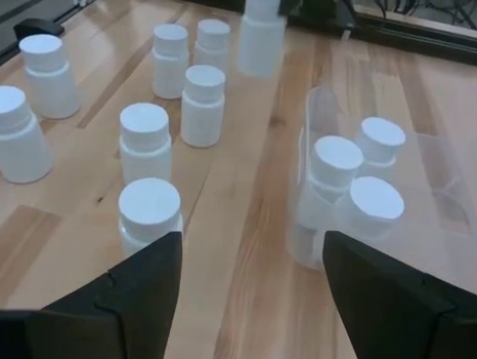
If a printed copy of the photo were rotated by 180 degrees once, where would the cap at (149, 199) be, right or left?
A) right
B) left
Answer: A
Which has less clearance from the photo's bottom edge, the bottle at (10, 129) or the cap at (149, 199)?
A) the cap
B) the bottle
Answer: A
Suppose the wrist-camera picture is spun 180 degrees. Of the bottle at (10, 129) or the cap at (149, 199), which ends up closer to the image's top?
A) the cap
B) the bottle
Answer: A
